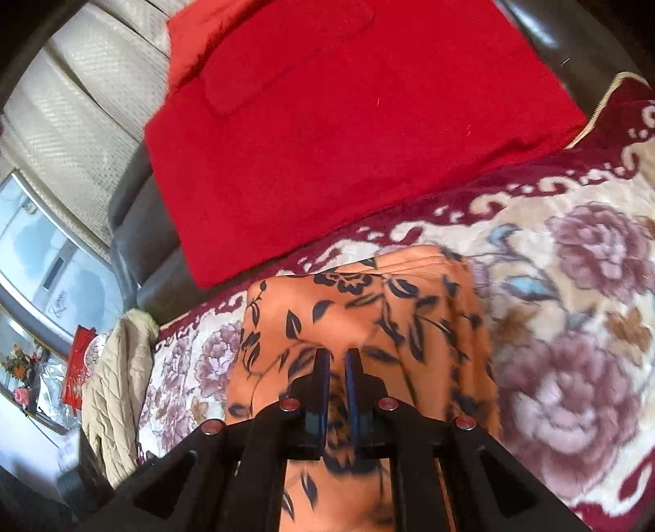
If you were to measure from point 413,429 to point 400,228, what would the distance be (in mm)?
275

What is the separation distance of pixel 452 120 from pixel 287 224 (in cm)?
31.3

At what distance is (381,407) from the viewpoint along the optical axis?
0.079 meters

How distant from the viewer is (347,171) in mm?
350

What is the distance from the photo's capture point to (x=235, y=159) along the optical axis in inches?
15.68

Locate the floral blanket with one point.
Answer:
(573, 307)

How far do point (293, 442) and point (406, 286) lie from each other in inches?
5.24

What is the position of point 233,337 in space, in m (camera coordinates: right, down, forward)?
(-0.160, 0.084, 0.380)

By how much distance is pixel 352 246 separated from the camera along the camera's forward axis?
1.045 feet

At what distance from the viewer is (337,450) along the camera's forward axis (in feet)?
0.396

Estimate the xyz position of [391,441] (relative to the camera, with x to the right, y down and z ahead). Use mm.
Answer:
(19, 49, 67)

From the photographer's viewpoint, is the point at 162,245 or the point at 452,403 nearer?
the point at 452,403

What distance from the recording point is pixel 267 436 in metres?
0.065

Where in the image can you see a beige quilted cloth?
[115,368]

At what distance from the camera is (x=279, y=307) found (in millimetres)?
212

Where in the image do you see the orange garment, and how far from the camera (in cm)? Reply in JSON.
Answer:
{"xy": [369, 311], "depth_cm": 16.9}

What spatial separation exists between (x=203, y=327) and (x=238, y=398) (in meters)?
0.314

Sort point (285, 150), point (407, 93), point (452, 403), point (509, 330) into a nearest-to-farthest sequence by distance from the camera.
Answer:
point (452, 403) → point (509, 330) → point (407, 93) → point (285, 150)

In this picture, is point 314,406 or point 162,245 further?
point 162,245

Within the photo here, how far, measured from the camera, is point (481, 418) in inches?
4.65
